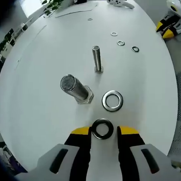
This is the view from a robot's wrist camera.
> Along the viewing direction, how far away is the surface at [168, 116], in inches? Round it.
roughly 4 inches
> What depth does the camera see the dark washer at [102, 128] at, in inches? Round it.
roughly 5 inches
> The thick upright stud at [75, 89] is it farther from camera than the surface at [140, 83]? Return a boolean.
false
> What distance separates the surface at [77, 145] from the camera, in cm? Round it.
roughly 7 centimetres
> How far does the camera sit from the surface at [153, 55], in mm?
roughly 139 millimetres
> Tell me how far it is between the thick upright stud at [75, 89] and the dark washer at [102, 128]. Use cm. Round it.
roughly 9 centimetres
